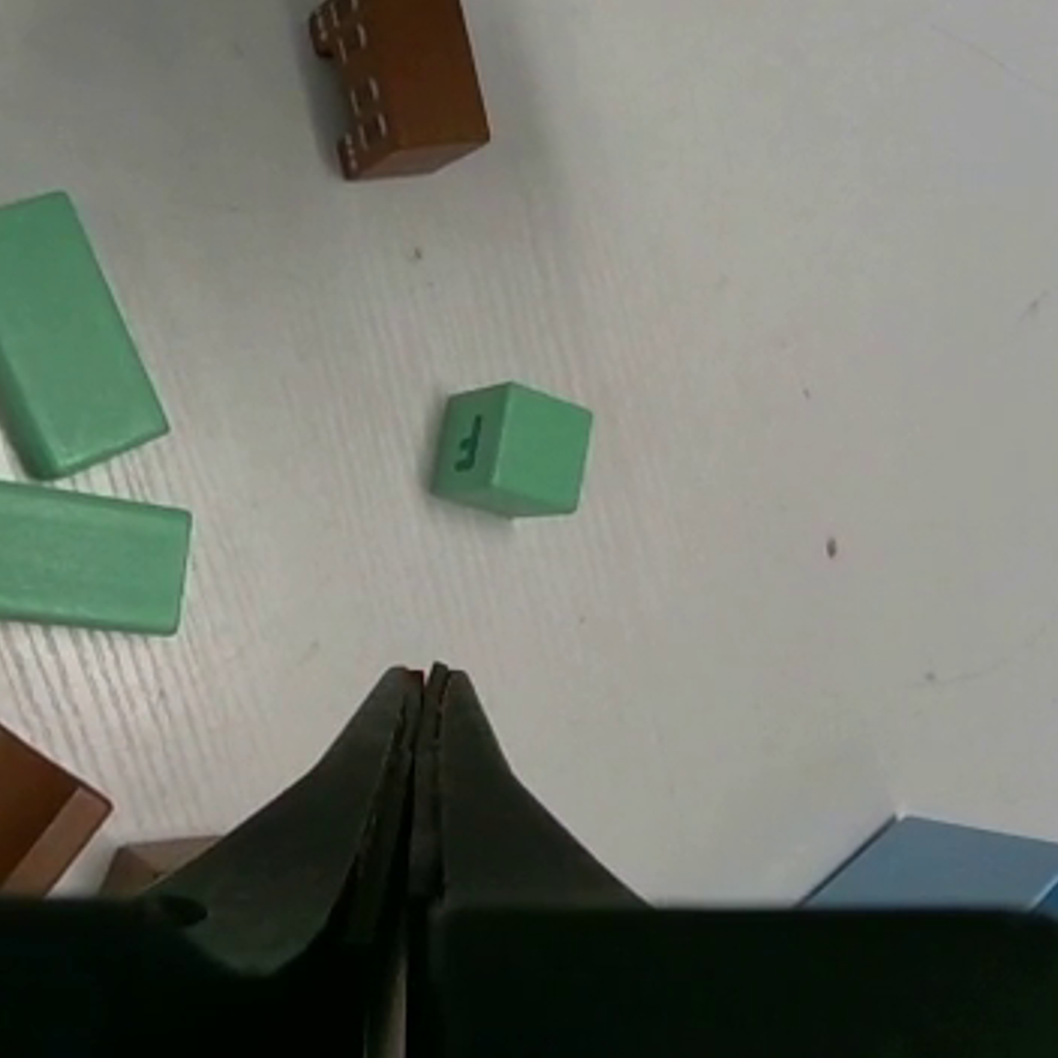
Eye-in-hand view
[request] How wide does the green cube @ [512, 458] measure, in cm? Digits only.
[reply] 4.0
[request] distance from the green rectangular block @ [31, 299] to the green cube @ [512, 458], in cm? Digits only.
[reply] 12.3
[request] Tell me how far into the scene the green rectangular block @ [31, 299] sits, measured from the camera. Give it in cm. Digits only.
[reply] 25.8
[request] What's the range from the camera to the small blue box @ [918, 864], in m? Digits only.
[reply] 0.404
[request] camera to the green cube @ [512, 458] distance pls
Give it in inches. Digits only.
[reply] 12.2
